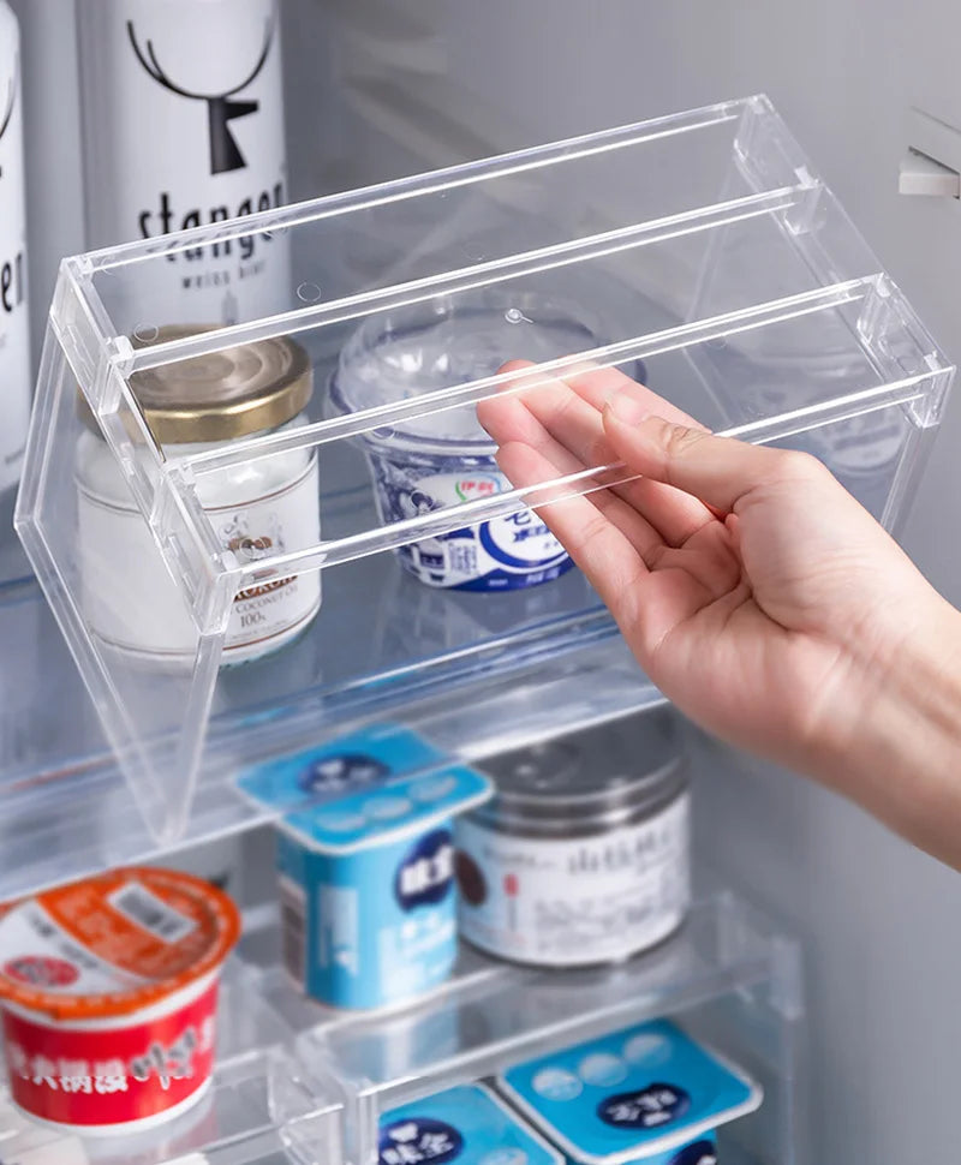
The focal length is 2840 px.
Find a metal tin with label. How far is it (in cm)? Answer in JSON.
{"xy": [579, 849], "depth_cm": 103.5}
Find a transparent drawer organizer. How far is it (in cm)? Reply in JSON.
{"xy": [425, 270], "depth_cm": 85.4}
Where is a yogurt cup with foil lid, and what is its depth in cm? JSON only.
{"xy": [455, 434], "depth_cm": 83.5}
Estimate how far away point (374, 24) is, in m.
1.05
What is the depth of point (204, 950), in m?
0.96
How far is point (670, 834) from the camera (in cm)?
105.5
